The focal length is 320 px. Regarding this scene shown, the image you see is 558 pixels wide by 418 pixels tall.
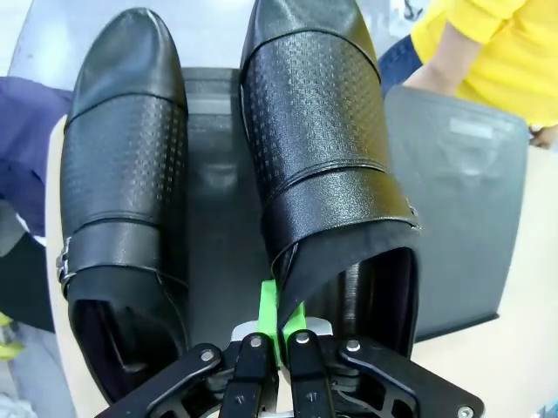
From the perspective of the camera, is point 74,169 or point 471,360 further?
point 471,360

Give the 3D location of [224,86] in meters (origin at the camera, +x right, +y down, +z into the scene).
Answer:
(-0.041, -0.091, 0.210)

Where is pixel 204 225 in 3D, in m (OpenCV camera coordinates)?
(-0.057, 0.008, 0.228)

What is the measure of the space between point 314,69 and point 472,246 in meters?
0.266

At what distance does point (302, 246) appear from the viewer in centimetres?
11.7

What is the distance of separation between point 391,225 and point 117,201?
0.423 feet

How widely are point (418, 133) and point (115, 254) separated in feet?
0.799

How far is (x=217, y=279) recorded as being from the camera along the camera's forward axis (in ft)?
0.784

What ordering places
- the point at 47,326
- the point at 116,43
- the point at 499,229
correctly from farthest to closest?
1. the point at 47,326
2. the point at 499,229
3. the point at 116,43

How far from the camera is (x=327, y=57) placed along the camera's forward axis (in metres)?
0.130

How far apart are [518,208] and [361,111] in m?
0.301

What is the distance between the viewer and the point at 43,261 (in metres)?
0.706

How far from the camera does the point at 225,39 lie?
1043 millimetres

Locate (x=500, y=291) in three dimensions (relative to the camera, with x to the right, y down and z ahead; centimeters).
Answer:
(27.2, 9.5, 32.0)

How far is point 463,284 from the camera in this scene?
0.299 metres

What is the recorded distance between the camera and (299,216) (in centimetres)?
11.9

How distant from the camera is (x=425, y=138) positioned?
0.828 feet

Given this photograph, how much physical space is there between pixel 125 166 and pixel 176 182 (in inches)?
1.19

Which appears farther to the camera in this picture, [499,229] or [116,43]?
[499,229]

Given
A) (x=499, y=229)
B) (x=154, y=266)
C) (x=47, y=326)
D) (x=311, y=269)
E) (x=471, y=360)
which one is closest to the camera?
(x=311, y=269)

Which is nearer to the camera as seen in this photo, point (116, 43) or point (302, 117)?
point (302, 117)

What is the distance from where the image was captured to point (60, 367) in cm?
105.0

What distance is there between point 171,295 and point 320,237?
0.273 feet
